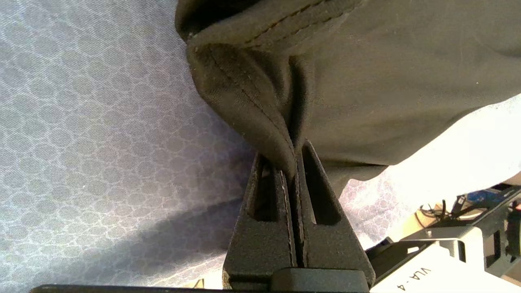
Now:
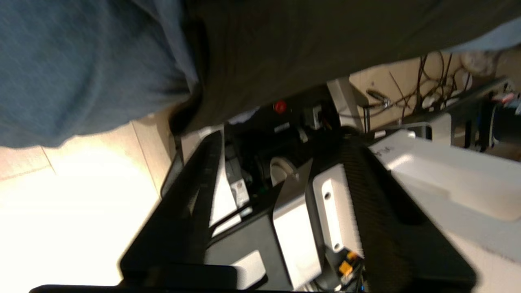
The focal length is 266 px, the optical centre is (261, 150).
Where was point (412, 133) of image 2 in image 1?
[446, 252]
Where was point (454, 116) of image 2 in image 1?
[483, 229]
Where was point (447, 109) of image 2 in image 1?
[475, 222]
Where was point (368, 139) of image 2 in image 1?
[400, 253]
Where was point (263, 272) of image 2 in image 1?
out of view
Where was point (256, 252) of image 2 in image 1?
out of view
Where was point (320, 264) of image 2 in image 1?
out of view
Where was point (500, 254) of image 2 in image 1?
out of view
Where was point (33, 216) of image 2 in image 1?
out of view
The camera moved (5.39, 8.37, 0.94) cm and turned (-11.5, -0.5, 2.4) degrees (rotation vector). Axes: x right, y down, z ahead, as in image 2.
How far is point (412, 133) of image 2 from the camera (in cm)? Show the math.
Match in image 1: (446, 252)
Lens distortion: small
Without the rotation = (446, 252) rotated by (11.5, 0.5, -2.4) degrees = (443, 187)
Shift in y = 187 - 133 = 54 px
Pixels from centre = 187 - 150 = 37 px
Depth = (focal length × move down - pixels from centre × move ahead) / shift = (266 × 8.37 - 37 × 0.94) / 54 = (2226.42 - 34.78) / 54 = 2191.64 / 54 = 40.6 cm
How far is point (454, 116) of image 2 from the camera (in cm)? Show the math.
Match in image 1: (483, 229)
Lens distortion: small
Without the rotation = (483, 229) rotated by (11.5, 0.5, -2.4) degrees = (481, 165)
Shift in y = 165 - 116 = 49 px
Pixels from centre = 165 - 150 = 15 px
Depth = (focal length × move down - pixels from centre × move ahead) / shift = (266 × 8.37 - 15 × 0.94) / 49 = (2226.42 - 14.1) / 49 = 2212.32 / 49 = 45.1 cm
